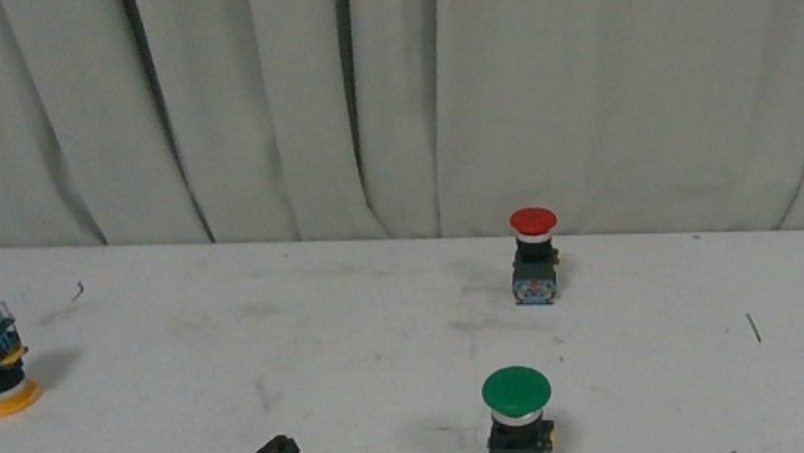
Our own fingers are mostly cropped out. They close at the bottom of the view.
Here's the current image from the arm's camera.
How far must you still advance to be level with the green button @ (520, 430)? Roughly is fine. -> 23cm more.
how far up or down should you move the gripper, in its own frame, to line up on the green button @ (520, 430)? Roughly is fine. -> Shift 20cm down.
